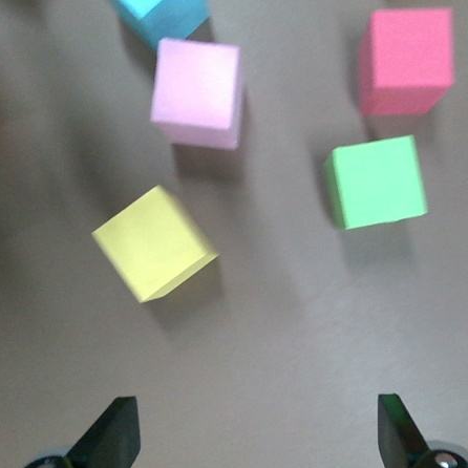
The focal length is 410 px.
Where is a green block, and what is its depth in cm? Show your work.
Location: (375, 184)
Opposite edges: (368, 143), (382, 223)
Apparent size = √((382 - 368)² + (223 - 143)²) = 81 px
Actual size ≈ 6.1 cm
Depth = focal length × actual size / apparent size = 410 × 6.1 / 81 = 30.9 cm
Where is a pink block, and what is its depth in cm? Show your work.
Location: (197, 93)
Opposite edges: (193, 144), (204, 42)
Apparent size = √((204 - 193)² + (144 - 42)²) = 103 px
Actual size ≈ 7.9 cm
Depth = focal length × actual size / apparent size = 410 × 7.9 / 103 = 31.4 cm
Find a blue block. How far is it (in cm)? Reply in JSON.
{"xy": [155, 20], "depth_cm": 31.5}
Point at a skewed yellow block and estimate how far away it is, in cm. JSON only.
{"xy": [153, 243], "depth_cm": 29.8}
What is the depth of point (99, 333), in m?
0.354
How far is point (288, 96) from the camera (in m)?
0.363
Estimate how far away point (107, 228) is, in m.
0.297
